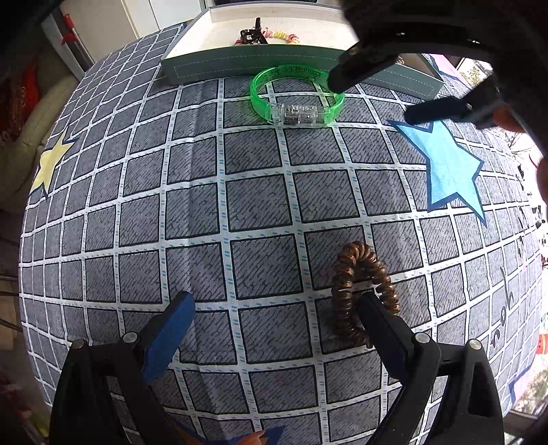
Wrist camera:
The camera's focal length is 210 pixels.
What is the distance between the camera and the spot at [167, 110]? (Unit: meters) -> Roughly 0.149 m.
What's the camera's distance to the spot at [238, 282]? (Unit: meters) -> Close to 0.116 m.
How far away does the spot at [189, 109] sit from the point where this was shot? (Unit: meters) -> 0.148 m from the camera.
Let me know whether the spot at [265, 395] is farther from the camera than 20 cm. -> no
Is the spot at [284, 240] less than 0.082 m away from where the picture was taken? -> no
